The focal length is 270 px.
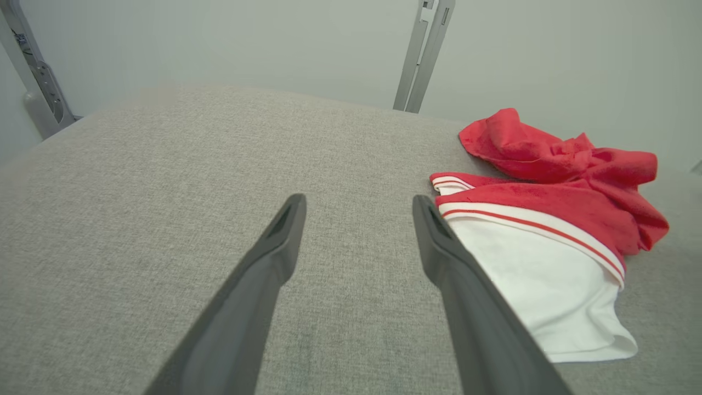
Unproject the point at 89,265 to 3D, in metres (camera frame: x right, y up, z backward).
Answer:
(-0.165, -0.049, -0.164)

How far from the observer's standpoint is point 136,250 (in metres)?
0.175

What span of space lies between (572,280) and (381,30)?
63.7cm

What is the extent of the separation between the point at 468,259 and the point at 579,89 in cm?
88.2

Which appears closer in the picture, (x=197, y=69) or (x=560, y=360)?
(x=560, y=360)

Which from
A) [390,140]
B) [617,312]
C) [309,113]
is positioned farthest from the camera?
[309,113]

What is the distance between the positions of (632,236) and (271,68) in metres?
0.741

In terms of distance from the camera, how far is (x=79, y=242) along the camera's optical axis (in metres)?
0.174

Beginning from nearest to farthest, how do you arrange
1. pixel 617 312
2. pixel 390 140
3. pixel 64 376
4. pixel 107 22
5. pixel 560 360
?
pixel 64 376 → pixel 560 360 → pixel 617 312 → pixel 390 140 → pixel 107 22

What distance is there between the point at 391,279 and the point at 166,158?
9.03 inches

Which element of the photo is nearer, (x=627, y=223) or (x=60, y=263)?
(x=60, y=263)

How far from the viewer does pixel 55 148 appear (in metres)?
0.251

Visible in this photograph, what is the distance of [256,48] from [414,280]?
2.274ft

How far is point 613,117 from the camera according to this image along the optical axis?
28.31 inches

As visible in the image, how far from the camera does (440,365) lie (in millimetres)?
153

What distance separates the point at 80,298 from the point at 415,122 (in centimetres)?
39.0

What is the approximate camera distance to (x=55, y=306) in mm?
144

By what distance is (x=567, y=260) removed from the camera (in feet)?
0.600

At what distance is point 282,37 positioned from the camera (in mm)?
647

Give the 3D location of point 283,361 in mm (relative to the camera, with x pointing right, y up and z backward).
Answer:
(-36, -94, -144)

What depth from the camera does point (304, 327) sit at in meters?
0.157

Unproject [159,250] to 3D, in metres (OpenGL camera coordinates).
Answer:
(-0.127, -0.041, -0.177)

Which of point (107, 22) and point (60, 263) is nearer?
point (60, 263)
